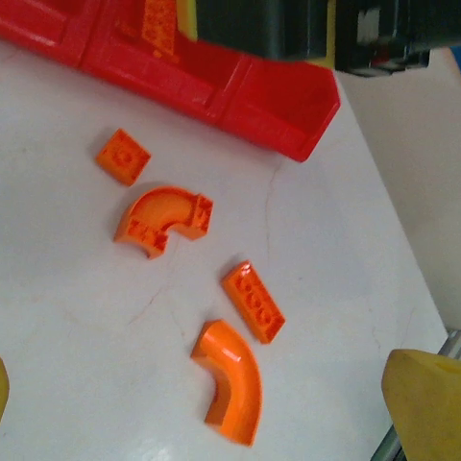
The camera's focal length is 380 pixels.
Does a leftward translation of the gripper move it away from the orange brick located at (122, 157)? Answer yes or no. No
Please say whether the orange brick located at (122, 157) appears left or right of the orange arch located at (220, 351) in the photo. Left
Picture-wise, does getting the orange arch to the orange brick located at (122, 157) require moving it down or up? Up
